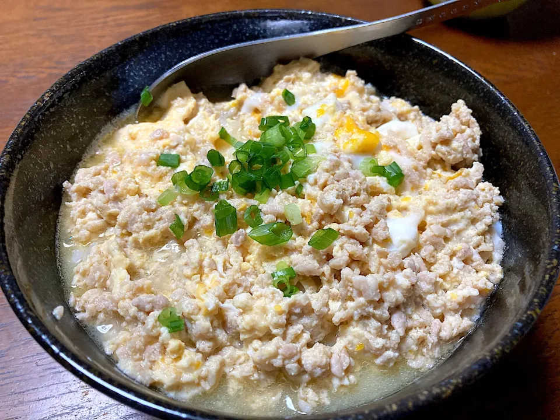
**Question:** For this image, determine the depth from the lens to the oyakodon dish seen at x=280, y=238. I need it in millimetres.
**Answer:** 162

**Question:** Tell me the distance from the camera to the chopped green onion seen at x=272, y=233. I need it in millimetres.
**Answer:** 161

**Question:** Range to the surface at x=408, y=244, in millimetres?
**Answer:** 164

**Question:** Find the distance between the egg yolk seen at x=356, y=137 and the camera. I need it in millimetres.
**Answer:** 183

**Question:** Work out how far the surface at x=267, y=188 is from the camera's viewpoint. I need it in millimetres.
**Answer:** 175

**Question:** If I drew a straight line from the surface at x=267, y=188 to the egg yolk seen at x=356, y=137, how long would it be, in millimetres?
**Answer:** 35

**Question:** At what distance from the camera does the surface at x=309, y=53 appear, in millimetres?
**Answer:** 212

